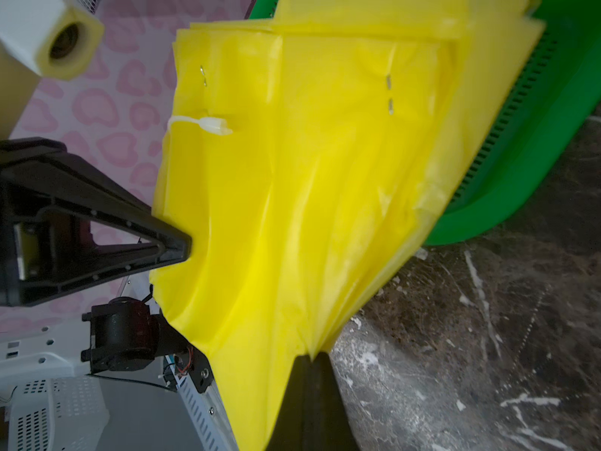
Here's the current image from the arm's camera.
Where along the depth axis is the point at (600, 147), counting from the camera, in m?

0.196 metres.

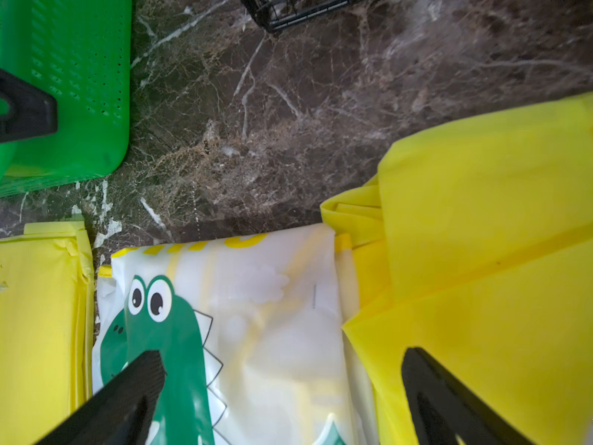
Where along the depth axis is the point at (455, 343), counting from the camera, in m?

0.121 metres.

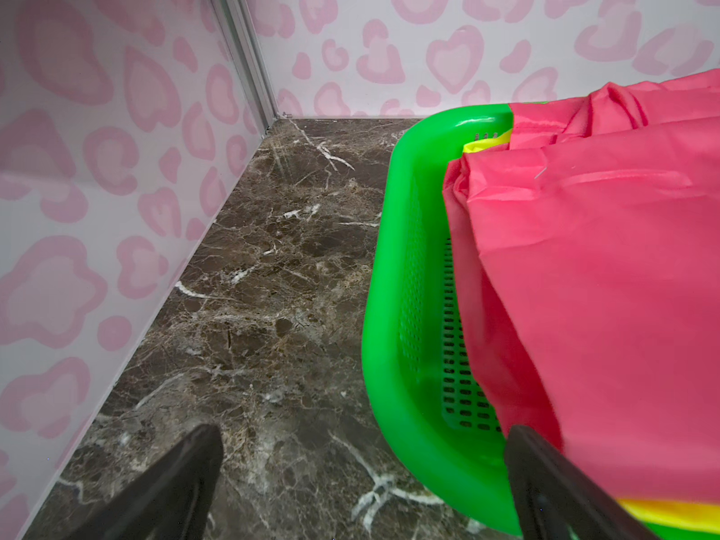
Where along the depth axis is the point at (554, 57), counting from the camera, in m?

0.366 metres.

